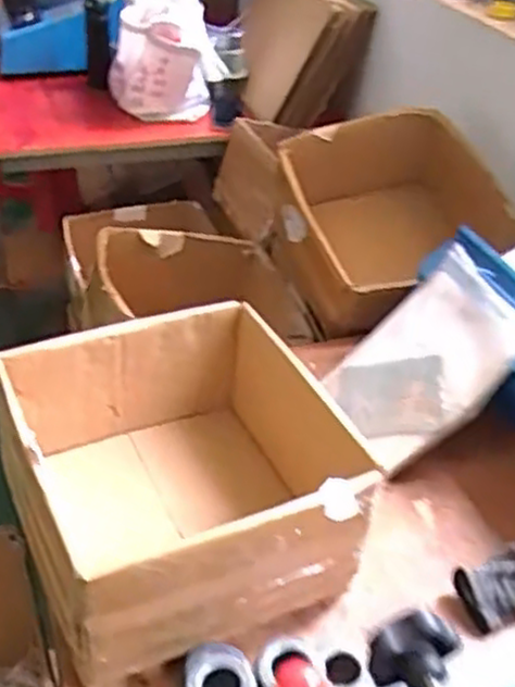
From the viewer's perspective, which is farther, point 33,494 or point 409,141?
point 409,141

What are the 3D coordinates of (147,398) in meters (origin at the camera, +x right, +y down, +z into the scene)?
(-0.138, 0.068, 1.020)

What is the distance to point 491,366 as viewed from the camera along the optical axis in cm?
96.7

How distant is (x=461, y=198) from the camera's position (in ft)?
4.630

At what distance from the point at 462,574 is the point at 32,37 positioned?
1578 mm

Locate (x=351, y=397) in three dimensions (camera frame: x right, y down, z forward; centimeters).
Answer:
(12.3, 7.0, 108.8)

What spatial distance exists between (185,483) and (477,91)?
35.70 inches

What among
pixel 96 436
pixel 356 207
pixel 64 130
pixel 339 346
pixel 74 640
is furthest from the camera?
pixel 64 130

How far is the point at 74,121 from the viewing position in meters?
1.844

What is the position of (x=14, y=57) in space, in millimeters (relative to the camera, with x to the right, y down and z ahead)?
(-572, -674, 1869)

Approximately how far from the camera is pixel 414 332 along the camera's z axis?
1078 mm

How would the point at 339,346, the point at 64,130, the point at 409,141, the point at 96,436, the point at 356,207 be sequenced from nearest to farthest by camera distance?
1. the point at 96,436
2. the point at 339,346
3. the point at 409,141
4. the point at 356,207
5. the point at 64,130

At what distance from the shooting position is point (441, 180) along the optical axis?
1417 mm

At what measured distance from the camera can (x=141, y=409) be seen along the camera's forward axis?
1.024 metres

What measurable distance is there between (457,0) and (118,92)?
2.373 feet

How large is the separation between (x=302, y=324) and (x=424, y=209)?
1.041ft

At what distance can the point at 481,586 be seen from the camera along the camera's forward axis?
2.880ft

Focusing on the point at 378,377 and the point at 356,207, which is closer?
the point at 378,377

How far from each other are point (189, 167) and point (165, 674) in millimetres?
1780

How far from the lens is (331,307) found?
121.3 centimetres

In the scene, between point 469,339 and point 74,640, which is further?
point 469,339

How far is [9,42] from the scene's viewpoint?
1.909m

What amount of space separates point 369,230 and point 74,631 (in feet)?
3.336
